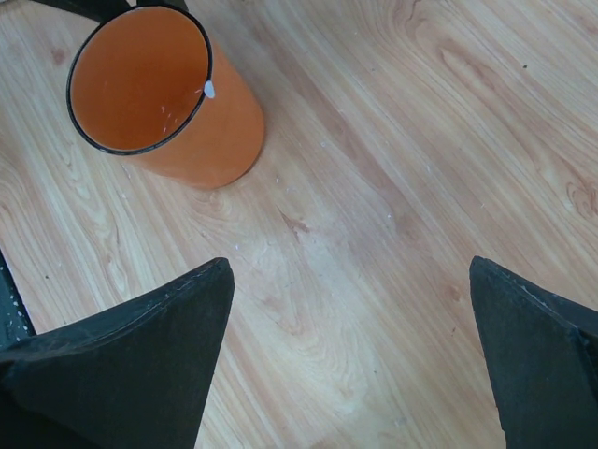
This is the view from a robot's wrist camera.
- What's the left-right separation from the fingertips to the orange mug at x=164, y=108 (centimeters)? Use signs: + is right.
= -12.8
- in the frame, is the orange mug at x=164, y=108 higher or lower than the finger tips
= higher
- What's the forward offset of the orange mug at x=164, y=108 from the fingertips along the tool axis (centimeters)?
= 16.3
